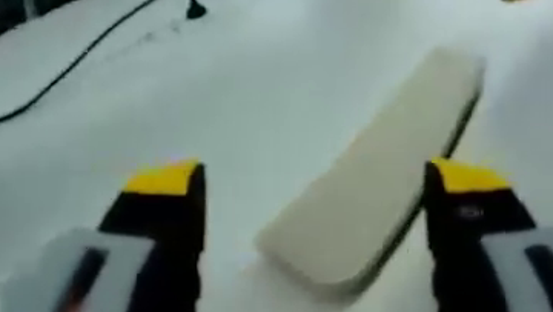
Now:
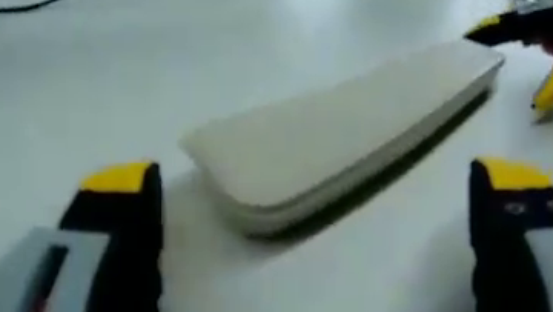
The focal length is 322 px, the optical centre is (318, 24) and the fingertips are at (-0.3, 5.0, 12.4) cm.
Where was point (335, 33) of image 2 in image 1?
[322, 46]
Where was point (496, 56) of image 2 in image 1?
[480, 60]
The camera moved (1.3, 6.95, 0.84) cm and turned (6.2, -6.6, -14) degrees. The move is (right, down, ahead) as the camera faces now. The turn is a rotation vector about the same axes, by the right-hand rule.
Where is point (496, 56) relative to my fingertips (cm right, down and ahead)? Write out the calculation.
In image 1: (480, 60)
Lens distortion: noticeable, but triangulation still works here
Corrected for the turn = (480, 60) rotated by (-6.2, 6.6, 14) degrees = (515, 146)
Shift in y = 146 - 56 = 90 px
Pixels from centre = 146 - 24 = 122 px
Depth = (focal length * move down - pixels from centre * move ahead) / shift = (322 * 6.95 - 122 * 0.84) / 90 = (2237.9 - 102.48) / 90 = 2135.42 / 90 = 23.7 cm
Right of the camera ~ 14.8 cm
Down from the camera ~ 2.6 cm
Offset = (right, down, depth) - fingertips = (14.8, 2.6, 23.7) - (-0.3, 5.0, 12.4) = (15.1, -2.4, 11.3) cm
Between the fingers? no
